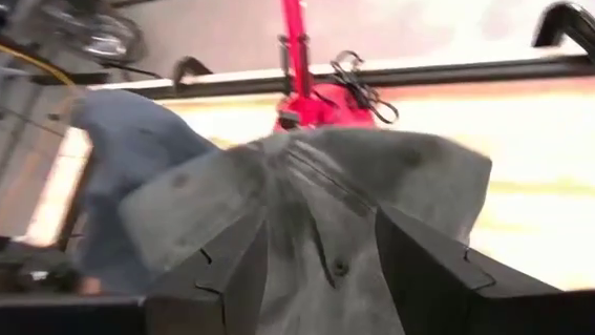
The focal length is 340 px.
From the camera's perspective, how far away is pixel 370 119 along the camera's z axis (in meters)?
0.45

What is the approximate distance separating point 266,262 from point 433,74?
0.41 metres

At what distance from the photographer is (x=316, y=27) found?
1.66 meters

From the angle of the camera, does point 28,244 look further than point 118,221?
Yes

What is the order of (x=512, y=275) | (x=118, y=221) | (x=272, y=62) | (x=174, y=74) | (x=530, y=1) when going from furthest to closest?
(x=272, y=62) → (x=530, y=1) → (x=174, y=74) → (x=118, y=221) → (x=512, y=275)

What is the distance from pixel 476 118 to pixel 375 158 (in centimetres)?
30.2

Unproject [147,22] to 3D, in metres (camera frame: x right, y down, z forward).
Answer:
(-1.038, -1.002, 2.312)

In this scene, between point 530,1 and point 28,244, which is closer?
point 28,244

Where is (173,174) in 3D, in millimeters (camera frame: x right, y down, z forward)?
(-72, 4, 198)

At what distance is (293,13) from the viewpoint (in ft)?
1.17

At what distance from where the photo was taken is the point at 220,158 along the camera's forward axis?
0.20 m

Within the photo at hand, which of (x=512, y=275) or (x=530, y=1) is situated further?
(x=530, y=1)

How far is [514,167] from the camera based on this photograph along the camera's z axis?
377 millimetres

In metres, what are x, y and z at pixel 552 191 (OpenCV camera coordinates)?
(0.268, 0.025, 0.357)

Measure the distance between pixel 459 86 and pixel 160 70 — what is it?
2.00 metres

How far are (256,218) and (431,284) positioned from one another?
4.6 cm

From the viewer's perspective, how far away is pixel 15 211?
2.13 metres

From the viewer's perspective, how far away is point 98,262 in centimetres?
22.9

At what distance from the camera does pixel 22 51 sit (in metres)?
2.06

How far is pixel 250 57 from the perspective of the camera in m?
1.82

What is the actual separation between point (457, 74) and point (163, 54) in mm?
2077

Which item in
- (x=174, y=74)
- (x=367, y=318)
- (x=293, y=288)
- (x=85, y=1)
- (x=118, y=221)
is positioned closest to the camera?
(x=367, y=318)

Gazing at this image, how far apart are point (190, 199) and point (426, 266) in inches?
5.76
